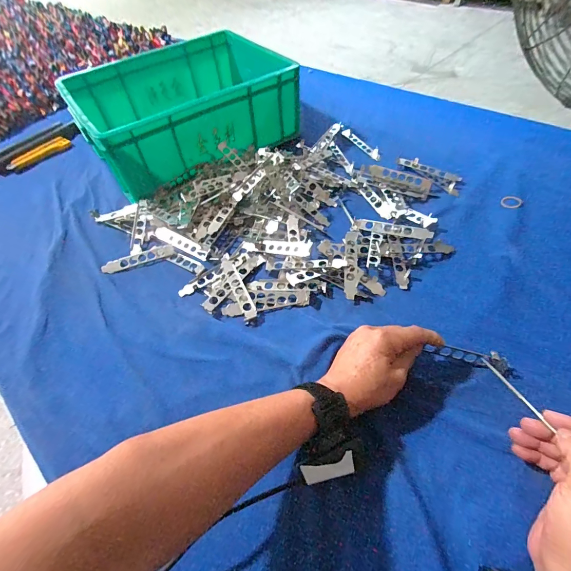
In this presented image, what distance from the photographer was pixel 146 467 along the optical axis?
0.199 metres

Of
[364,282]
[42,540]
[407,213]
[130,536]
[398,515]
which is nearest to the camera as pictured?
[42,540]

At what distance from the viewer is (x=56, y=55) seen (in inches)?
43.76

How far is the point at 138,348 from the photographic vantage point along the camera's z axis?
0.457m

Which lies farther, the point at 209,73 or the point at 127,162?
the point at 209,73

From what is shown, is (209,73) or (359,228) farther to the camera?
(209,73)

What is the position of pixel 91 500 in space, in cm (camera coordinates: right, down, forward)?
(-10.3, 11.3, 17.4)

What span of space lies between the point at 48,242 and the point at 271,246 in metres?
0.410

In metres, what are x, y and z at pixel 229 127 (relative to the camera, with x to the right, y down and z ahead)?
(-0.110, -0.309, 0.646)

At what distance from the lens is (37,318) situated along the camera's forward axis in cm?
49.1

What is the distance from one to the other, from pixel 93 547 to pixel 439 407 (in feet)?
1.123

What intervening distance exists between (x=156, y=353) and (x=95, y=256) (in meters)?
0.246

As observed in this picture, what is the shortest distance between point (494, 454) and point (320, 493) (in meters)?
0.183

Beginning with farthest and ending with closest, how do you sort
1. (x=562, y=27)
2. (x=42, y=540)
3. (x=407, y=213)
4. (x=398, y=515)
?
(x=562, y=27), (x=407, y=213), (x=398, y=515), (x=42, y=540)

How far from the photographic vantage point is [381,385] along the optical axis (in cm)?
33.7

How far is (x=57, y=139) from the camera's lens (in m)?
0.811

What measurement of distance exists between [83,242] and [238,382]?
1.361 feet

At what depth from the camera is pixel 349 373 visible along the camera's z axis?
34.2 centimetres

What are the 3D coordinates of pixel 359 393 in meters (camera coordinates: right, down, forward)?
(0.074, 0.109, 0.333)

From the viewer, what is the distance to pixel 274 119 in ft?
2.264

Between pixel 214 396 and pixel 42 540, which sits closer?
pixel 42 540

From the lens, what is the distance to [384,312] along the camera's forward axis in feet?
1.488

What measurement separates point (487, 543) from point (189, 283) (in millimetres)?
455
